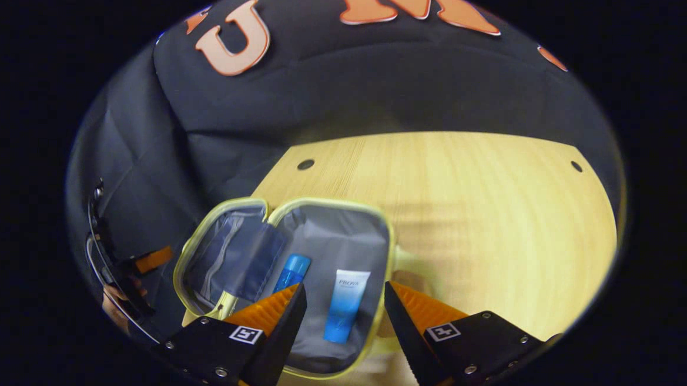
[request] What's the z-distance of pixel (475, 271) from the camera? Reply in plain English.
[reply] From where the picture was taken, pixel (475, 271) is about 20.9 cm away.
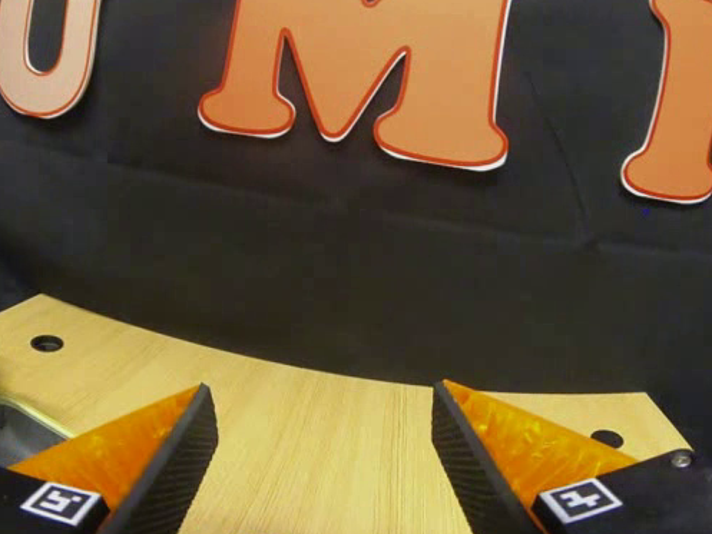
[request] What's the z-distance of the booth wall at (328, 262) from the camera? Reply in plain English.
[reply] From where the picture was taken, the booth wall at (328, 262) is about 57.1 cm away.
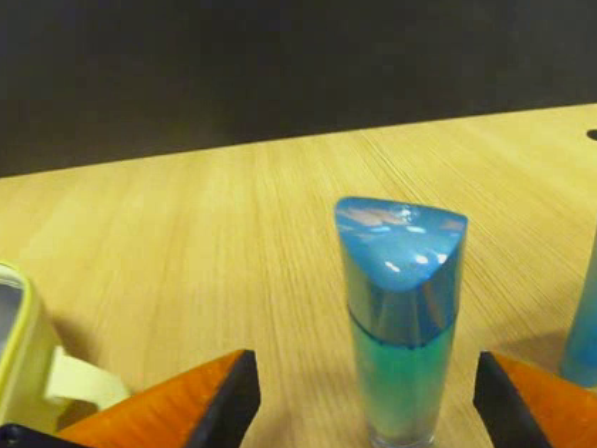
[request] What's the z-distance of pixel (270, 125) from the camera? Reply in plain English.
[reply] From where the picture was taken, pixel (270, 125) is about 58.2 cm away.
